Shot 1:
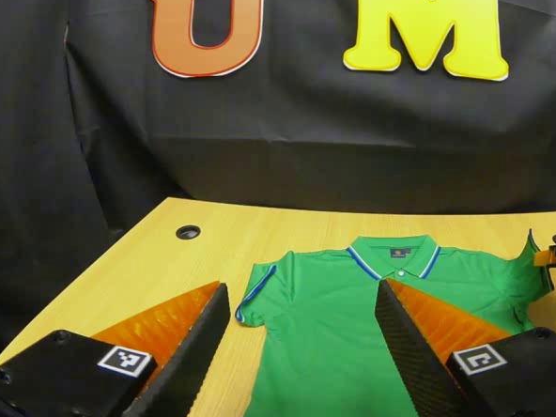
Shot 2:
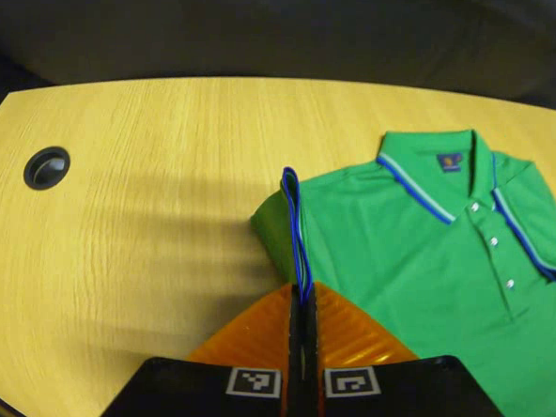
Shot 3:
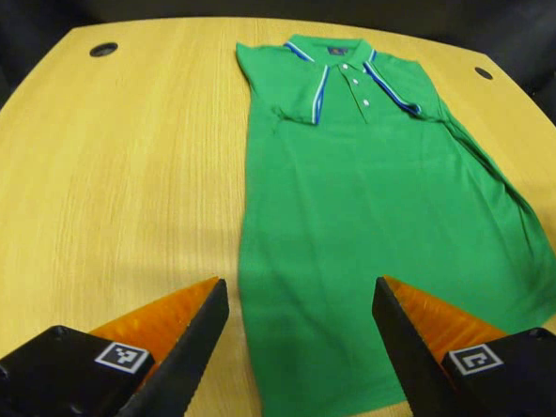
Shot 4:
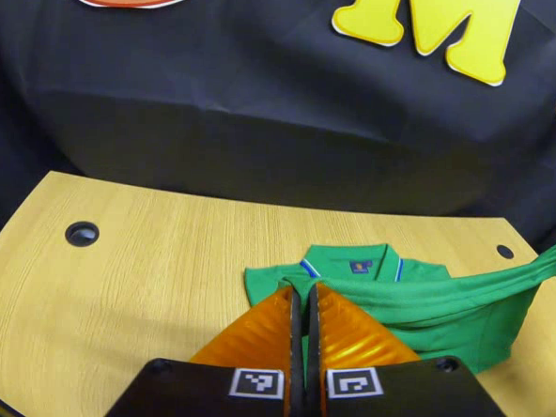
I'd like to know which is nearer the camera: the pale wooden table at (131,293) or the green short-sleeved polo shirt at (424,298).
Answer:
The green short-sleeved polo shirt is closer to the camera.
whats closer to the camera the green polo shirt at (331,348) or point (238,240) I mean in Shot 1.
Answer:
I'd say the green polo shirt at (331,348).
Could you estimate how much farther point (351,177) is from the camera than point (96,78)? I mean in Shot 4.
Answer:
158 mm farther.
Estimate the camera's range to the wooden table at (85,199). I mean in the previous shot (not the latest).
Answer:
About 254 mm from the camera.
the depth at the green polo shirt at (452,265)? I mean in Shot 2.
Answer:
It's about 211 mm away.
